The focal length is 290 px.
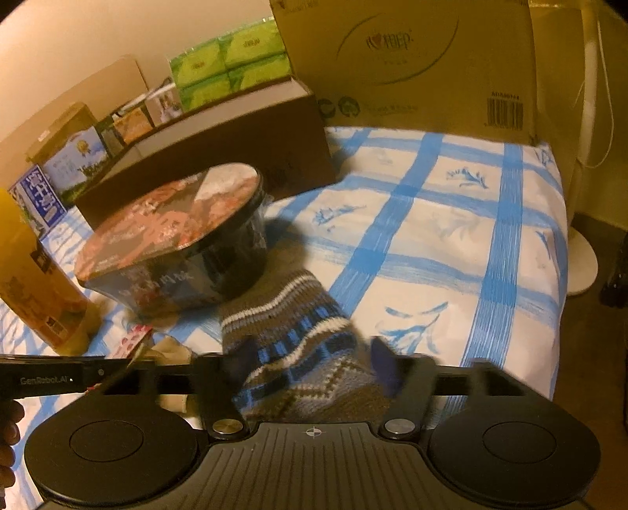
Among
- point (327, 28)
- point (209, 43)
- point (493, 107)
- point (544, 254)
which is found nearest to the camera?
point (544, 254)

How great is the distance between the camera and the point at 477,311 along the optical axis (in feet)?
0.608

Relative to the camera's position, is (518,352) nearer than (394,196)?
Yes

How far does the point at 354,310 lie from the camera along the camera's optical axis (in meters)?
0.218

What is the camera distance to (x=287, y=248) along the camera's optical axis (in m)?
0.287

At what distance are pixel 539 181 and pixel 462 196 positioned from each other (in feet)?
0.380

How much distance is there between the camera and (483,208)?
25.5 centimetres

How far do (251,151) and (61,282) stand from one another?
0.271 m

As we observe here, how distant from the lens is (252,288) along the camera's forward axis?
0.849ft

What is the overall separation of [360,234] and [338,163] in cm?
15.6

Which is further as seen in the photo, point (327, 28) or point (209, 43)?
point (209, 43)

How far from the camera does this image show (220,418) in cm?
6.0

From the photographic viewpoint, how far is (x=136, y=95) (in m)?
1.393

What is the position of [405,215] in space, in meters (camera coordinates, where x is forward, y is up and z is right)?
(0.278, 0.055, 0.091)

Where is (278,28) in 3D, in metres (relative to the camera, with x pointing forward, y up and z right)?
(0.381, 0.425, -0.061)

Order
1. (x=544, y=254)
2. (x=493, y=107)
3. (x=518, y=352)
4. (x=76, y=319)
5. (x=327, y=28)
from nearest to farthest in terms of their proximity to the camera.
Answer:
1. (x=518, y=352)
2. (x=544, y=254)
3. (x=76, y=319)
4. (x=493, y=107)
5. (x=327, y=28)

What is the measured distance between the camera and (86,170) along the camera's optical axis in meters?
0.693

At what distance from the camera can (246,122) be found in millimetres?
280

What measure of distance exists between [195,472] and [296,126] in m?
0.318

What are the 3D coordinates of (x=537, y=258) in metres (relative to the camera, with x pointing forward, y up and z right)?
(0.196, 0.011, 0.190)

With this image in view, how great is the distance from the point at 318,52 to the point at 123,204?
379 mm

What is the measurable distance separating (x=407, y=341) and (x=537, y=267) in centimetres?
13.2

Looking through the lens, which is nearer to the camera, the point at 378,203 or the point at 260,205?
the point at 260,205
